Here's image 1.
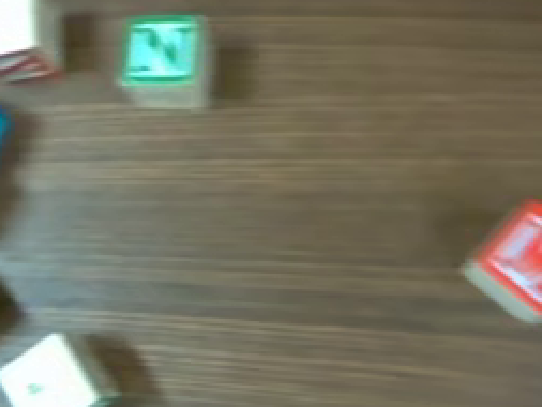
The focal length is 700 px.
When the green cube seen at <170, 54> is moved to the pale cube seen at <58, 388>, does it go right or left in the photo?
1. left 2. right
1.
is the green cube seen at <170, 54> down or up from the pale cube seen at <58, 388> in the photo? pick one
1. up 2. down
1.
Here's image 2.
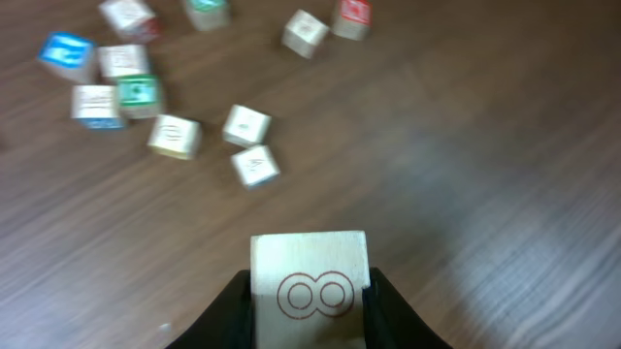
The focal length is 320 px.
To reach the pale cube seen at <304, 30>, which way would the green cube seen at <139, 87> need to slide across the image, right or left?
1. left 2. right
2.
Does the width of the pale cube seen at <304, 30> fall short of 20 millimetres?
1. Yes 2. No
2.
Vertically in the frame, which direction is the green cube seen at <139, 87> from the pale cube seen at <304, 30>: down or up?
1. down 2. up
1.
